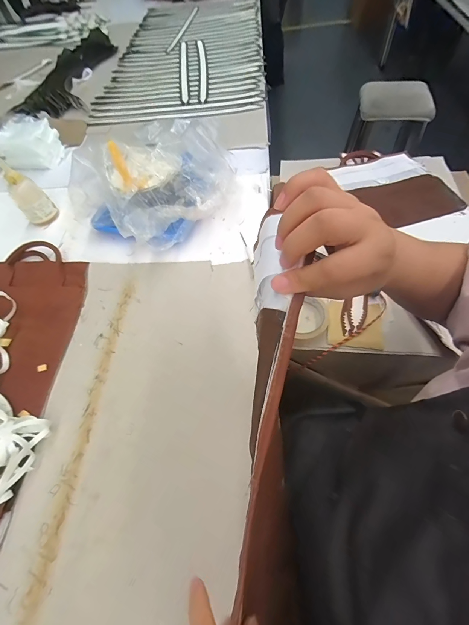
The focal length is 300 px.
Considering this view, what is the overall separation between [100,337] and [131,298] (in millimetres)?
91

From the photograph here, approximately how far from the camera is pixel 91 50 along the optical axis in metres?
1.187

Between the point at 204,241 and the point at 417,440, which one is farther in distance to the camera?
the point at 204,241

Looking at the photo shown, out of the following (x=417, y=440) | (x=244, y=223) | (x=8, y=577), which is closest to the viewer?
(x=417, y=440)

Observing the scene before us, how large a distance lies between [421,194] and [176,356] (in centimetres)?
61.6

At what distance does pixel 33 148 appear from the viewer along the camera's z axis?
76.3 cm

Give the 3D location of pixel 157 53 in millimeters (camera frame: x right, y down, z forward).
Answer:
(-319, -1072, 1224)

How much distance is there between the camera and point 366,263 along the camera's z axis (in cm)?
19.1

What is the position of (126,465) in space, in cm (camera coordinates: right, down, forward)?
(-14.8, 20.9, 40.3)

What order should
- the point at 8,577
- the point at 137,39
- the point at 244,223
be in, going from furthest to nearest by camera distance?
the point at 137,39
the point at 244,223
the point at 8,577

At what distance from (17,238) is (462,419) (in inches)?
32.97

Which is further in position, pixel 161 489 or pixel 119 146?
pixel 119 146

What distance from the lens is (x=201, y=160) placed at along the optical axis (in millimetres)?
565

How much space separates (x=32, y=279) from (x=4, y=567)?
452mm

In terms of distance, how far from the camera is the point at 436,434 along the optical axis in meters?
0.228

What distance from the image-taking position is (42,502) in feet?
1.291

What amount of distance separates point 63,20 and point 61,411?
196.7 cm

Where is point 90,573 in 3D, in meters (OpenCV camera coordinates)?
(-0.171, 0.309, 0.349)

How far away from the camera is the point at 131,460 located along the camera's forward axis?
0.406m

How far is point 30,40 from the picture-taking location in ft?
4.643

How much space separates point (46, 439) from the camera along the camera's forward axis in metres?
0.435

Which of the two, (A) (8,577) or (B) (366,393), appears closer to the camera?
(A) (8,577)

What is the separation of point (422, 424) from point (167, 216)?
0.510 m
